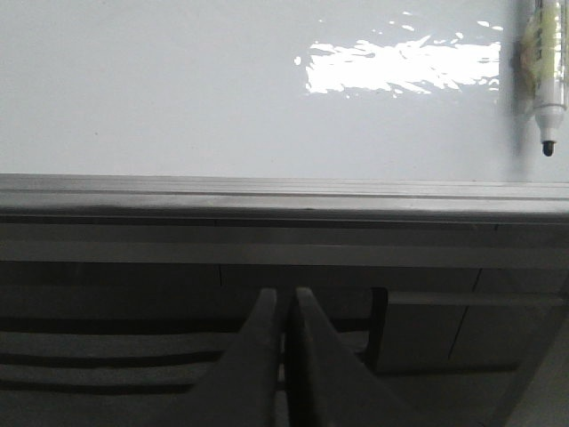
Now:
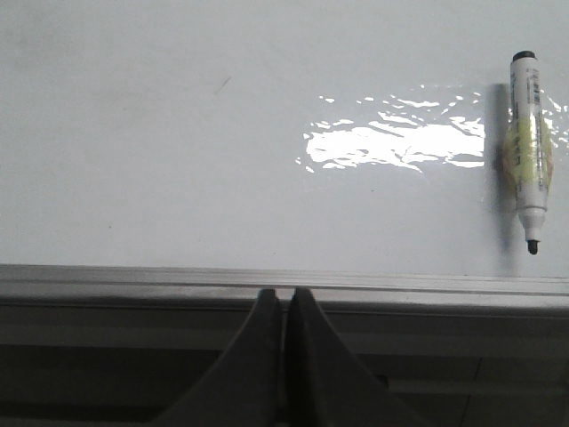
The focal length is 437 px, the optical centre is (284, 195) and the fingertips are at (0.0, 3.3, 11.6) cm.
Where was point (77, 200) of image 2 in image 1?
[60, 105]
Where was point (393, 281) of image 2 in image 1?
[398, 188]
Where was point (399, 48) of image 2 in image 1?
out of view
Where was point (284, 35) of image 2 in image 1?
out of view
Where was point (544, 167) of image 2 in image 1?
[566, 62]
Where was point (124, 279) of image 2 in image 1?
[114, 188]
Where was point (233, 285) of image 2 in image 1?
[230, 193]
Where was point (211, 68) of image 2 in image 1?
out of view
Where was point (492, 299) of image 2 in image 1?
[500, 204]
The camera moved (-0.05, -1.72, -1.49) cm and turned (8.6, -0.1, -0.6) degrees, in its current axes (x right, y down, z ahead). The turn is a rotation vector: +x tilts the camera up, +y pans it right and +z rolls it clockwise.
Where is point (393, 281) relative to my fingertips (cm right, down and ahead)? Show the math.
Match in image 1: (398, 188)
Lens distortion: small
Corrected for the turn = (398, 188) rotated by (-8.6, 0.1, 0.6) degrees = (400, 255)
Disparity in y = 255 - 281 = -26 px
Pixels from centre = 255 - 195 = 60 px
Depth = (focal length × move down - pixels from centre × move ahead) / disparity = (437 × (-1.72) - 60 × (-1.49)) / (-26) = (-751.64 - (-89.4)) / (-26) = -662.24 / (-26) = 25.5 cm
Right of the camera = (x - centre x) × depth / focal length = (393 - 284) × 25.5 / 437 = 6.4 cm
Down from the camera = (y - centre y) × depth / focal length = (281 - 195) × 25.5 / 437 = 5.0 cm
From the fingertips = (right, down, depth) - fingertips = (6.4, 5.0, 25.5) - (0.0, 3.3, 11.6) = (6.4, 1.7, 13.9) cm
If I closed now, would that point be between the fingertips? no
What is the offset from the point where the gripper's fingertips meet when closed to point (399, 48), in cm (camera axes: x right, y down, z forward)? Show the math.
Match in image 1: out of view, so can't triangulate
Depth by eye ≈ 30.6 cm
Right of the camera = (x - centre x) × depth / focal length = (399 - 284) × 30.6 / 437 = 8.1 cm
Down from the camera = (y - centre y) × depth / focal length = (48 - 195) × 30.6 / 437 = -10.3 cm
From the fingertips = (right, down, depth) - fingertips = (8.1, -10.3, 30.6) - (0.0, 3.3, 11.6) = (8.1, -13.6, 19.0) cm
If I closed now, would that point be between the fingertips? no
